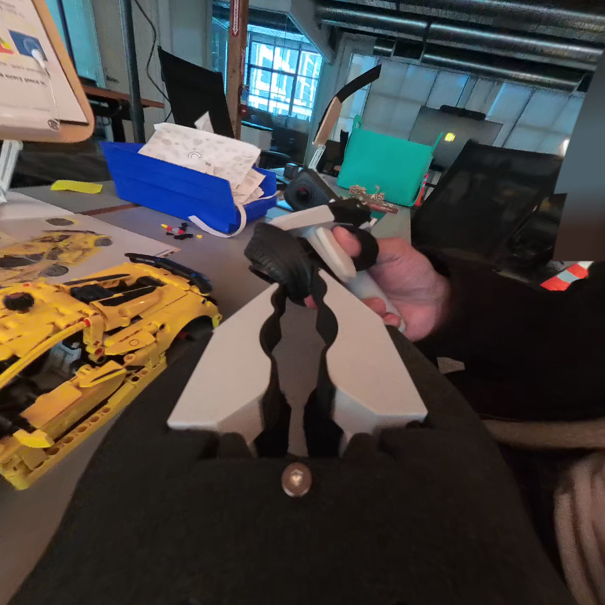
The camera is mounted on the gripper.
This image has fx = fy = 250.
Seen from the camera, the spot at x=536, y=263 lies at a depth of 119.8 inches.
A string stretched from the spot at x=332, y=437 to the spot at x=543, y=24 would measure 243.4 inches.
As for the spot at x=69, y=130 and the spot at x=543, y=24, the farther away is the spot at x=543, y=24.
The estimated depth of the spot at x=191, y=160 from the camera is 21.6 inches.
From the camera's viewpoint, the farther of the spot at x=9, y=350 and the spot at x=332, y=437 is the spot at x=332, y=437.
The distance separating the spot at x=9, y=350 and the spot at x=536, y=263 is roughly 164.6 inches.
